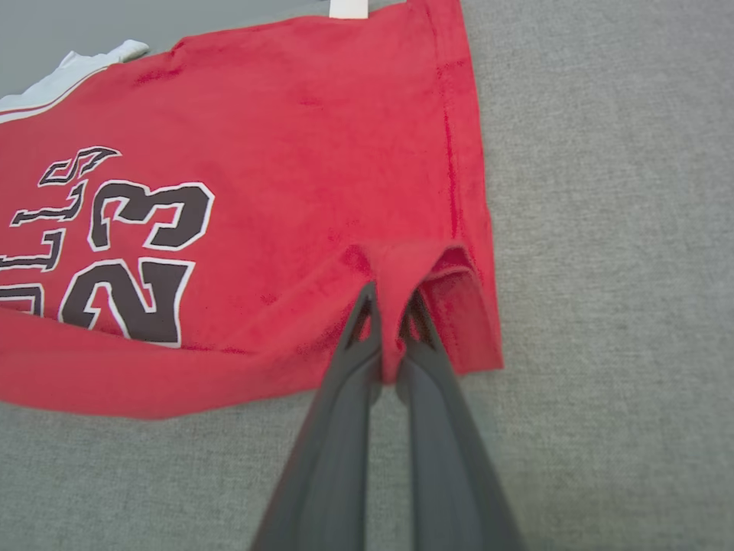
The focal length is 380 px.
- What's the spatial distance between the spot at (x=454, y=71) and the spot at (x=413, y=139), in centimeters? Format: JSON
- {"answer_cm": 4.4}
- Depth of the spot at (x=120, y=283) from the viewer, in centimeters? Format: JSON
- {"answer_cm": 19.2}
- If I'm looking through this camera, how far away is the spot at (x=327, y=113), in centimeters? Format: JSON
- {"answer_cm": 20.5}
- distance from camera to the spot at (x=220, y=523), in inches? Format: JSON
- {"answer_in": 5.6}
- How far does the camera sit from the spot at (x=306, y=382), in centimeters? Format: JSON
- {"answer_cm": 14.1}
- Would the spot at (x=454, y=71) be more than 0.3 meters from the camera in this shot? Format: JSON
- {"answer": false}
